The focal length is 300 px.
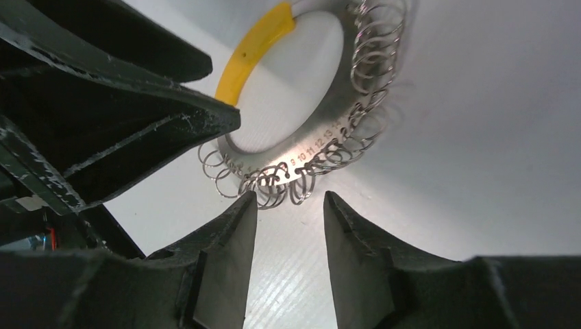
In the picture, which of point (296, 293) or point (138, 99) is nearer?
point (138, 99)

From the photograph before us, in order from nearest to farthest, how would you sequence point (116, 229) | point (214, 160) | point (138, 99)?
point (138, 99)
point (214, 160)
point (116, 229)

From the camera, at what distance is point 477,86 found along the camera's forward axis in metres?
0.137

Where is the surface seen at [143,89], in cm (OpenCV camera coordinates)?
(-5.5, -2.8, 10.7)

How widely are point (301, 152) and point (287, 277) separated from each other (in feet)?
0.304

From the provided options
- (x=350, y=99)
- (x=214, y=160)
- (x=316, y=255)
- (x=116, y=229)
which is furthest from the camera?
(x=116, y=229)

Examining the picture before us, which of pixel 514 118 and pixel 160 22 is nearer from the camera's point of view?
pixel 514 118

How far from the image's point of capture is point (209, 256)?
0.070m

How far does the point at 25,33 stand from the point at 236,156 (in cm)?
14.5

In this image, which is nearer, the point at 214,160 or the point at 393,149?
the point at 393,149

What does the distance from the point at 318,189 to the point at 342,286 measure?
9.7 centimetres

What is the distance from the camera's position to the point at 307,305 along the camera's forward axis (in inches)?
8.19

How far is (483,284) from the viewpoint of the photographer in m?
0.032

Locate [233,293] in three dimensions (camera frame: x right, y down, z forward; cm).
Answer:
(-1.8, 3.8, 8.8)

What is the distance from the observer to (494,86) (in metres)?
0.134

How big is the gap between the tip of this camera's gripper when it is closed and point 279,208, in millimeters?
58

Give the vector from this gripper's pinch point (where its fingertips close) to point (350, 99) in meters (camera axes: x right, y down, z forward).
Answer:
(0.034, -0.054, 0.018)

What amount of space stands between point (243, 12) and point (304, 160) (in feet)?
0.341

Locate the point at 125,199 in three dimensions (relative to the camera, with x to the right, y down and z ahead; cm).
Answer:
(-16.8, 3.5, 29.4)

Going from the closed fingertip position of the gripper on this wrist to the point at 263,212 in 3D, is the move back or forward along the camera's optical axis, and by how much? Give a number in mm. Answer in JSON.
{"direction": "forward", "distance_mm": 63}

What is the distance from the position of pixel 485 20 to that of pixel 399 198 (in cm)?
9.4

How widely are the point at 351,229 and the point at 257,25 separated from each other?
0.483ft

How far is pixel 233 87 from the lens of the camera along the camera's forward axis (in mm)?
203

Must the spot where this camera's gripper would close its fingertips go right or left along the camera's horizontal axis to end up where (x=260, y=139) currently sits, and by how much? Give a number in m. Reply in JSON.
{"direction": "left", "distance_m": 0.020}

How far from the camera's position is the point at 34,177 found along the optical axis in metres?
0.099

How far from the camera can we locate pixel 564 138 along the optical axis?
126 mm

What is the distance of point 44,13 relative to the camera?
0.120m
